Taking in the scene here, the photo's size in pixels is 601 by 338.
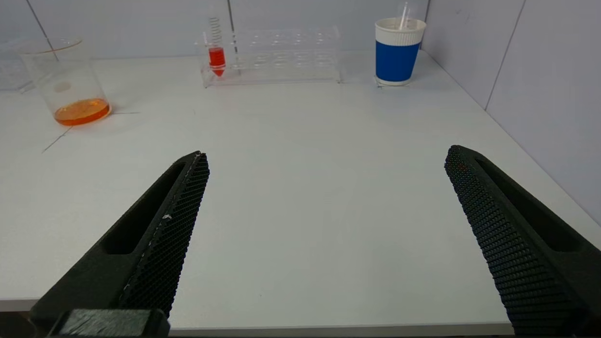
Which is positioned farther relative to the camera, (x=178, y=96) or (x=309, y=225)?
(x=178, y=96)

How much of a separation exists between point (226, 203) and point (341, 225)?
11.5 centimetres

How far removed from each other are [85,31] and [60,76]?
325 mm

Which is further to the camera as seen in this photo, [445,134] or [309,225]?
[445,134]

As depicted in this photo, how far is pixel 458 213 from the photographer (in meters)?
0.290

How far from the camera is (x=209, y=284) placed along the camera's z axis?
0.241 m

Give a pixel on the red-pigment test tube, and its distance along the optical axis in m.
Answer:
[216, 54], 0.530 m

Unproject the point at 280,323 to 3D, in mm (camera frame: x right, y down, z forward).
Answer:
(-14, 106, 214)

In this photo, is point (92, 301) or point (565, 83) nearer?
point (92, 301)

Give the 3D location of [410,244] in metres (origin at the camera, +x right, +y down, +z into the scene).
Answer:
(0.092, 0.064, 0.264)

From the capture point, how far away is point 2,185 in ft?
1.145

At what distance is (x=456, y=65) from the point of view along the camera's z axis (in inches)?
20.76

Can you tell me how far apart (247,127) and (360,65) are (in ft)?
0.967

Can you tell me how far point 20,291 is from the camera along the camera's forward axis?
0.242 meters

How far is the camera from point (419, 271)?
0.243 metres

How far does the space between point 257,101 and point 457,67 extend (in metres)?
0.338

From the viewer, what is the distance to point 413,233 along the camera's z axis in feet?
0.896

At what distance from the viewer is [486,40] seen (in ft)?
1.426
